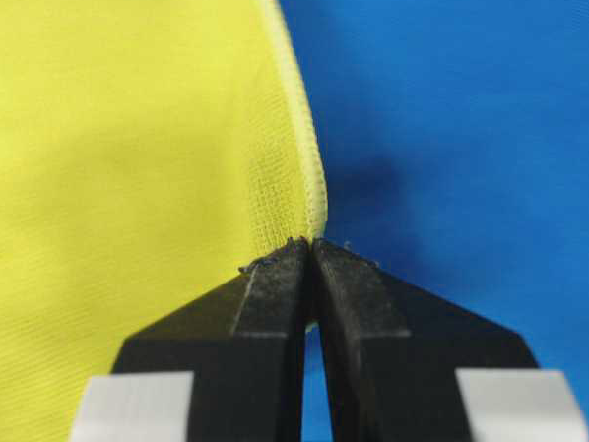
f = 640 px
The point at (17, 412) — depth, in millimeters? Around 186 mm.
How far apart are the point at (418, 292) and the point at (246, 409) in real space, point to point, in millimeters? Roughly 43 mm.
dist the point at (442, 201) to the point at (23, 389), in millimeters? Best guess: 144 mm.
